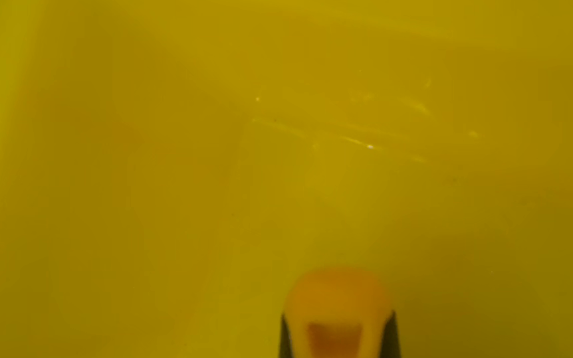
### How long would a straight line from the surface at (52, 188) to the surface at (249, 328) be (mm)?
It's about 70 mm.

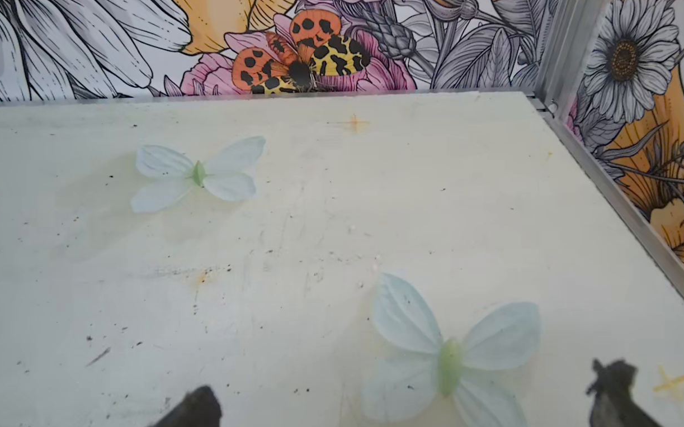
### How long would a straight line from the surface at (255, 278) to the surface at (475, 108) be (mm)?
It's about 261 mm.

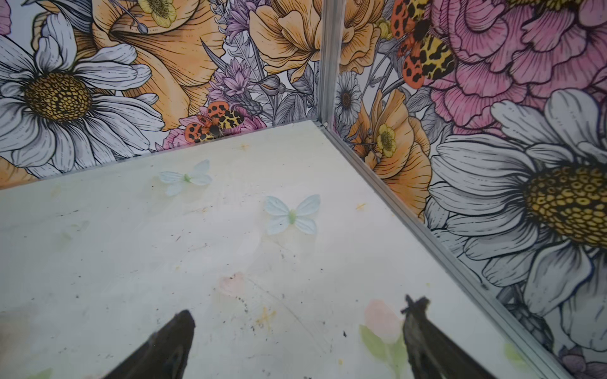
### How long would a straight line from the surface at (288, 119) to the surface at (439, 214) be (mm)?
It's about 428 mm.

